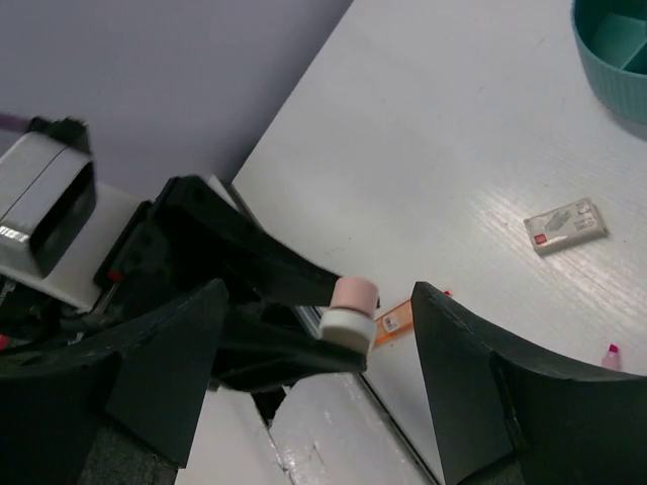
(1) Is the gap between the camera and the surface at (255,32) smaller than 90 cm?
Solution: yes
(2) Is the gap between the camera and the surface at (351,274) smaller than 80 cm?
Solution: yes
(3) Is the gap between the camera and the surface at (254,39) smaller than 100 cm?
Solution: yes
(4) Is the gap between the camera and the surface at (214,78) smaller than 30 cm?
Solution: no
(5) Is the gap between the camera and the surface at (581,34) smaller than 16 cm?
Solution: no
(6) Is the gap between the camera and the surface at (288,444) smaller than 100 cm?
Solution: yes
